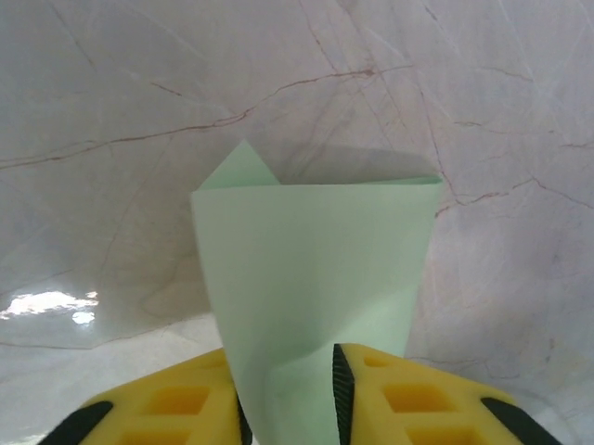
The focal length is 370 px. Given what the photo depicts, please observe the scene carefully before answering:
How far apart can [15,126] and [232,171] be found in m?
0.046

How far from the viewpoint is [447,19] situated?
100 mm

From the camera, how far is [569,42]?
118 mm

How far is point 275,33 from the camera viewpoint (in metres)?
0.086

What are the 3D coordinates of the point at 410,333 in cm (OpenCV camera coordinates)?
(4.6, 4.3, 14.1)

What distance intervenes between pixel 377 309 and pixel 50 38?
0.368 feet

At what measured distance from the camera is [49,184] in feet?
0.263

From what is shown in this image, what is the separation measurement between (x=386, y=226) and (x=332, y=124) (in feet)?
0.117

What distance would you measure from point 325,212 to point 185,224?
0.037 m

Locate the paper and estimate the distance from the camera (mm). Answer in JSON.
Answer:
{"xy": [316, 269], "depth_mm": 101}

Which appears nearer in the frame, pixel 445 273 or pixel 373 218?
pixel 373 218

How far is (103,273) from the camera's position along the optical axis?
9.1 centimetres

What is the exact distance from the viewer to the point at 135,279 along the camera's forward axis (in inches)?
3.73

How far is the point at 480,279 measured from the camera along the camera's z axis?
0.477ft

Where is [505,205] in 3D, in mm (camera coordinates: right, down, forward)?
(80, -7, 135)

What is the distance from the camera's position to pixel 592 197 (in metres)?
0.153

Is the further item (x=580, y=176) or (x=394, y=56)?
(x=580, y=176)
